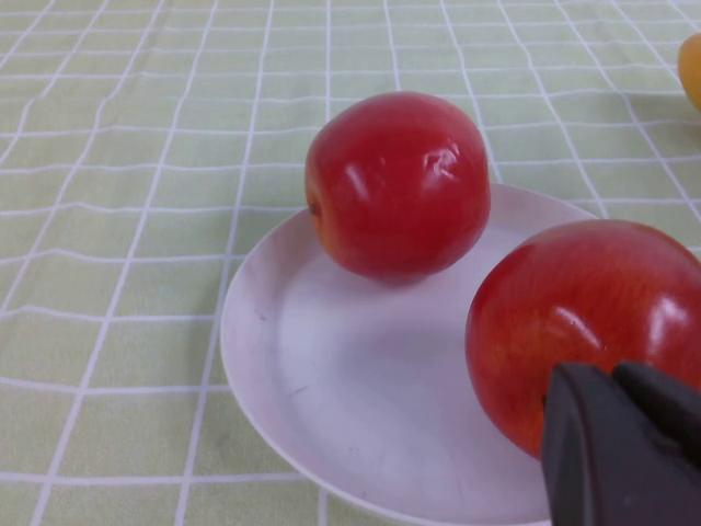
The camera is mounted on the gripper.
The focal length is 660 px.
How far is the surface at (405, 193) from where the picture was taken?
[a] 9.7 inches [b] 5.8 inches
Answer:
a
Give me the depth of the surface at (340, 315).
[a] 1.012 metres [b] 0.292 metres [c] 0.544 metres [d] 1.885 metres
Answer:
b
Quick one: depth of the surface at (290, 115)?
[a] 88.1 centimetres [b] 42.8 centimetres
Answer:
b
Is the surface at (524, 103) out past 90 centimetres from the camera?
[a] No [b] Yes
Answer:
a
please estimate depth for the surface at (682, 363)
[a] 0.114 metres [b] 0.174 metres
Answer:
b
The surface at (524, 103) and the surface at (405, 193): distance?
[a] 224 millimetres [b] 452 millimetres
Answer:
a
